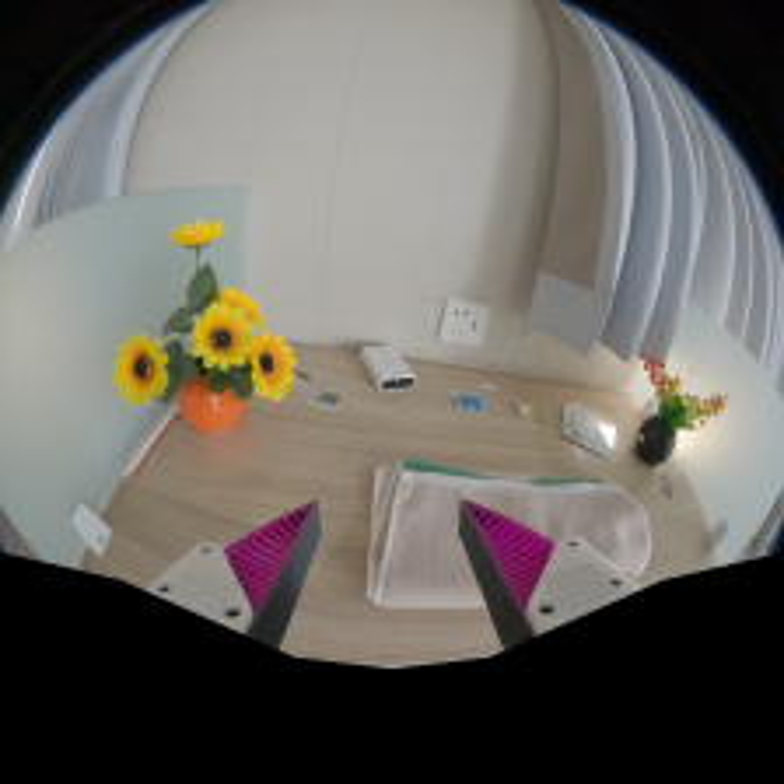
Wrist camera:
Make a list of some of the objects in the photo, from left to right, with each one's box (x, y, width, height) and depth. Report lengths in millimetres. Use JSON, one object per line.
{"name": "yellow sunflower", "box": [112, 336, 56, 70], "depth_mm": 214}
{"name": "yellow sunflower", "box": [168, 220, 56, 28], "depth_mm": 223}
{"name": "orange flower pot", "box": [178, 374, 67, 60], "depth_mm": 331}
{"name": "yellow sunflower", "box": [189, 301, 63, 70], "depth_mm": 260}
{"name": "yellow sunflower", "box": [217, 287, 45, 39], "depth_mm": 335}
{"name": "yellow sunflower", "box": [252, 332, 46, 70], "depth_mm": 309}
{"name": "white power bank", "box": [360, 346, 56, 46], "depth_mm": 519}
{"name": "folded beige cloth", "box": [368, 469, 283, 140], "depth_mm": 257}
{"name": "white wall socket", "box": [438, 298, 52, 48], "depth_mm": 580}
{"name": "blue sticker", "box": [452, 392, 31, 21], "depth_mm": 531}

